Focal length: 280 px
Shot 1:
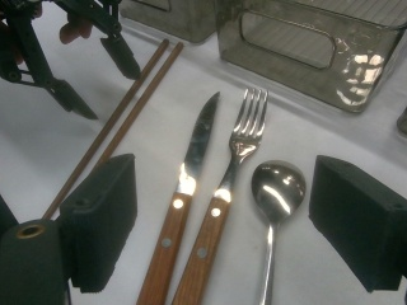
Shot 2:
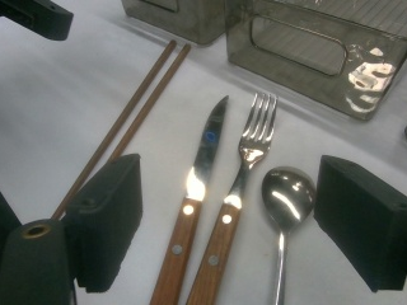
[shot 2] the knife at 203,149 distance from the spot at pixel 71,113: 14 cm
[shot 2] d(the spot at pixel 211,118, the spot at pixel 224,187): 7 cm
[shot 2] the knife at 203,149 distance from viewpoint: 22 cm
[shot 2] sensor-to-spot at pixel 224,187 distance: 21 cm
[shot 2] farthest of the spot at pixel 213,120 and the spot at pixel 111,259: the spot at pixel 213,120
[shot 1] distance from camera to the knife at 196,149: 22 cm
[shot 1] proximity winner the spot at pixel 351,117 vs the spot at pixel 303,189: the spot at pixel 303,189
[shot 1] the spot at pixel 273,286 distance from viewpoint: 16 cm
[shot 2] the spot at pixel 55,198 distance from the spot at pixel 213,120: 14 cm
